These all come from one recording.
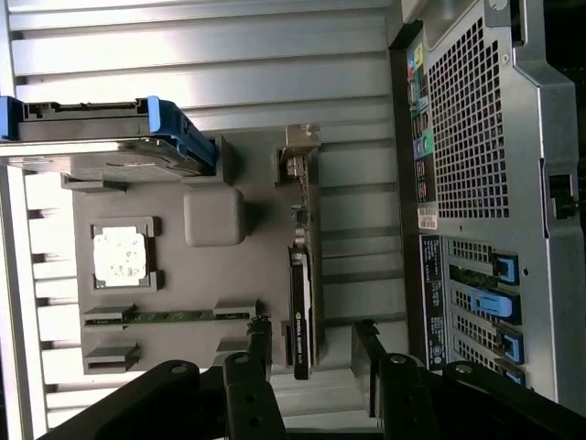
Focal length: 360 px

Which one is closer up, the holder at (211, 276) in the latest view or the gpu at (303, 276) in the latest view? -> The gpu is nearer.
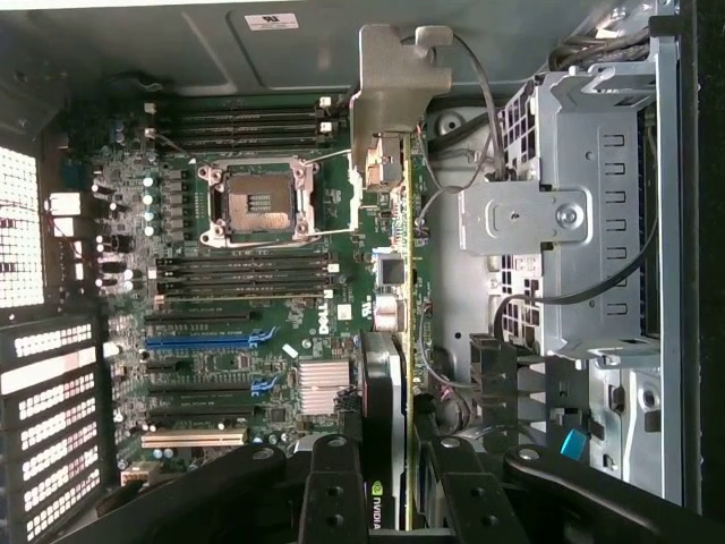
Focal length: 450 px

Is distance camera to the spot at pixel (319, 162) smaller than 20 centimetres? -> No.
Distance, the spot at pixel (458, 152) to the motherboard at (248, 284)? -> About 21.6 centimetres.
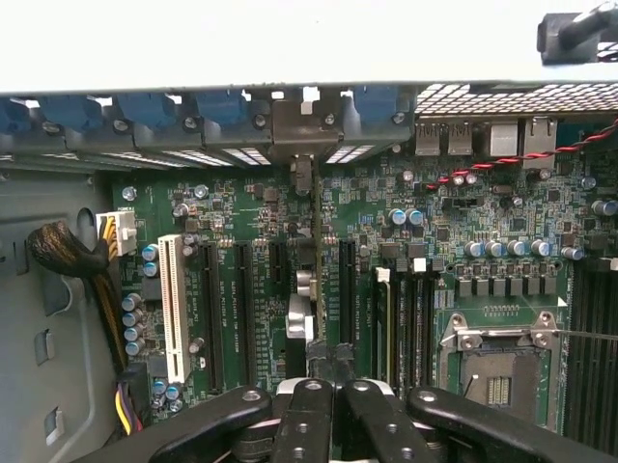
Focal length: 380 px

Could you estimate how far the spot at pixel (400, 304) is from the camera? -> I'd say 22.9 centimetres.
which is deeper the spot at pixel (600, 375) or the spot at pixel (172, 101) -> the spot at pixel (600, 375)
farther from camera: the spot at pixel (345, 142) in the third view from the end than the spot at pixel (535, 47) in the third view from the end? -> Yes.
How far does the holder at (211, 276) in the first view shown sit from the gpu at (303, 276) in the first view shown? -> About 11.0 centimetres, straight-line.
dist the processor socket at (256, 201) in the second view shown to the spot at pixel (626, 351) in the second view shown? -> Around 29.1 centimetres, point to point.
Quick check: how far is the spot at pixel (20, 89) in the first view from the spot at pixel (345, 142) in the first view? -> Straight line: 29.6 centimetres.
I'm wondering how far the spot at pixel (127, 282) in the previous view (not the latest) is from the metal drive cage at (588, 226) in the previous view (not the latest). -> 36.1 centimetres
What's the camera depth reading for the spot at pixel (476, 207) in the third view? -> Roughly 22.4 centimetres from the viewpoint.
